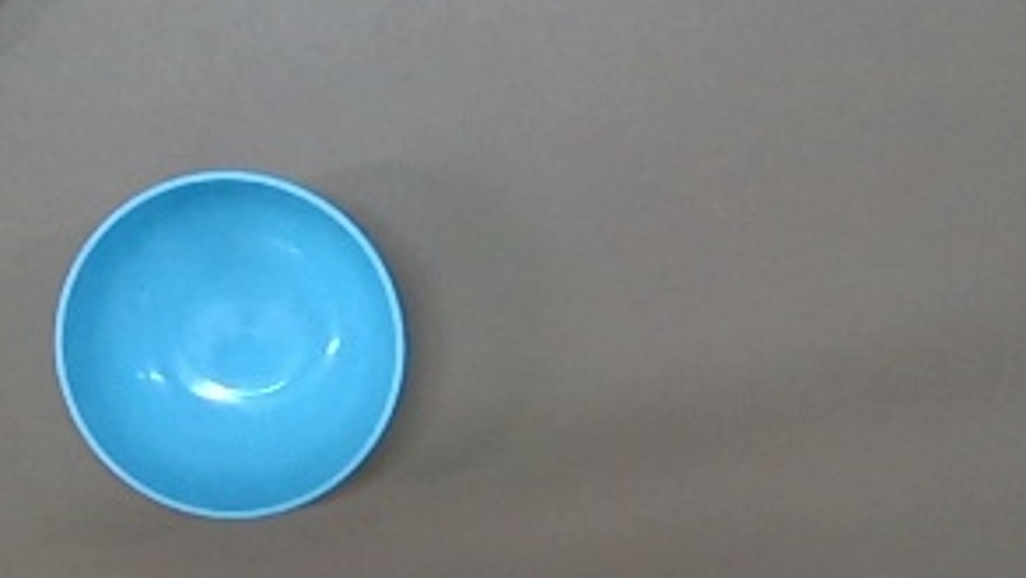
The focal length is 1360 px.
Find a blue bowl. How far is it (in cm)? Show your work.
Position in the image: (232, 345)
Endpoints: (57, 345), (404, 345)
Apparent size = 404 − 57 = 347 px
True size ≈ 13.7 cm
Distance from the camera = focal length × true size / apparent size = 1360 × 13.7 / 347 = 53.7 cm
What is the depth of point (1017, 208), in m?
0.57
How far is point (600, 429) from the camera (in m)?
0.58
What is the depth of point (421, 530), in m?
0.59
